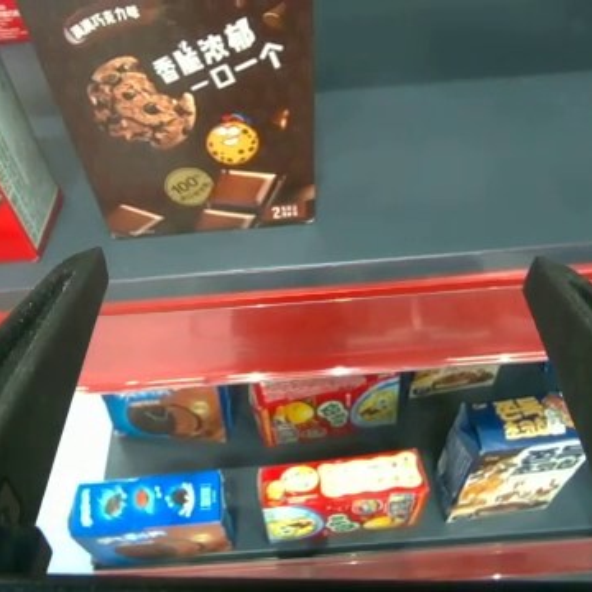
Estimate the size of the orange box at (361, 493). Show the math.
True size ~ 14.0 cm
Endpoints: (260, 506), (426, 485)
Size in the image = sqrt((426 - 260)**2 + (506 - 485)**2) = 167 px
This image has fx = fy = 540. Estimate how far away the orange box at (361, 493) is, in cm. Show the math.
Depth = focal length * true size / size in the image = 540 * 14.0 / 167 = 45.3 cm
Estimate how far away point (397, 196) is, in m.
0.239
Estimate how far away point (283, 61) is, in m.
0.175
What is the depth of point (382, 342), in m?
0.219
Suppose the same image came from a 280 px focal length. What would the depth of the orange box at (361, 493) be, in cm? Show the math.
Depth = focal length * true size / size in the image = 280 * 14.0 / 167 = 23.5 cm
